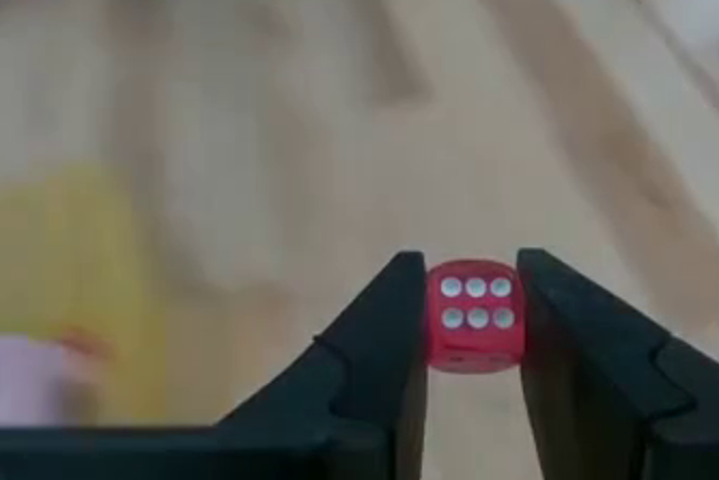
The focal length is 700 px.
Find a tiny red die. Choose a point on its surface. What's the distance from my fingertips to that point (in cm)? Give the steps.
Where the fingertips would meet: pixel (476, 279), depth ≈ 11.0 cm
Tiny red die: pixel (476, 300), depth ≈ 9.9 cm
Ahead = object depth − fingertip depth = 9.9 − 11.0 = -1.1 cm
Right of the fingertips ≈ -0.1 cm
Down from the fingertips ≈ 0.1 cm
Distance = √(ahead² + right² + down²) = √((-1.1)² + (-0.1)² + 0.1²) = 1.1 cm
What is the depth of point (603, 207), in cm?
29.6
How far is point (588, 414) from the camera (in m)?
0.071
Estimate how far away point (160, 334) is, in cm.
27.7
